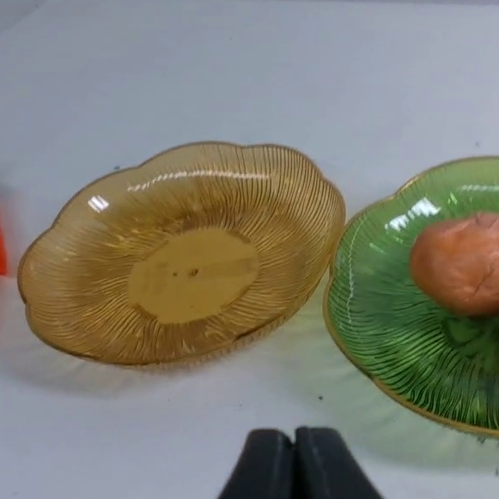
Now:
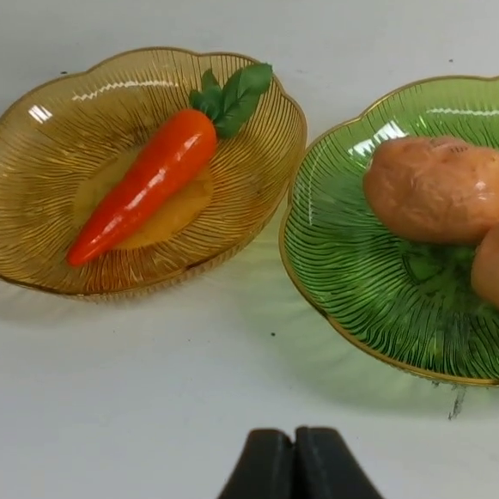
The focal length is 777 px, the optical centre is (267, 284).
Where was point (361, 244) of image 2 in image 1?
[401, 311]
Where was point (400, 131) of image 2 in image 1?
[433, 207]
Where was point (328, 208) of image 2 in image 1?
[368, 279]
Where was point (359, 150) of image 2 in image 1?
[394, 225]
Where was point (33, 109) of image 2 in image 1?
[91, 200]
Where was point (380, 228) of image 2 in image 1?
[418, 296]
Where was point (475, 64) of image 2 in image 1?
out of view
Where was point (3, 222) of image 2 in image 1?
[65, 302]
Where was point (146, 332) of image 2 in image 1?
[199, 400]
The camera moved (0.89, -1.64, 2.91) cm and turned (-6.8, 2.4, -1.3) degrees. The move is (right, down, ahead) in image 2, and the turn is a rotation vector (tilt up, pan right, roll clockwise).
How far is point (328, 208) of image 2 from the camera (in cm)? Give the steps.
In image 1: (368, 279)
Lens distortion: small
Without the rotation = (368, 279) rotated by (6.8, -2.4, 1.3) degrees = (337, 188)
Parallax in y = 188 − 208 = -20 px
Pixels from centre = 188 − 284 = -96 px
Depth = (focal length × move down − pixels from centre × move ahead) ÷ parallax = (777 × (-1.64) − (-96) × 2.91) ÷ (-20) = (-1274.28 − (-279.36)) ÷ (-20) = -994.92 ÷ (-20) = 49.7 cm
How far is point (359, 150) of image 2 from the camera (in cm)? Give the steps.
In image 1: (394, 225)
Lens distortion: small
Without the rotation = (394, 225) rotated by (6.8, -2.4, 1.3) degrees = (365, 134)
Parallax in y = 134 − 150 = -16 px
Pixels from centre = 134 − 284 = -150 px
Depth = (focal length × move down − pixels from centre × move ahead) ÷ parallax = (777 × (-1.64) − (-150) × 2.91) ÷ (-16) = (-1274.28 − (-436.5)) ÷ (-16) = -837.78 ÷ (-16) = 52.4 cm
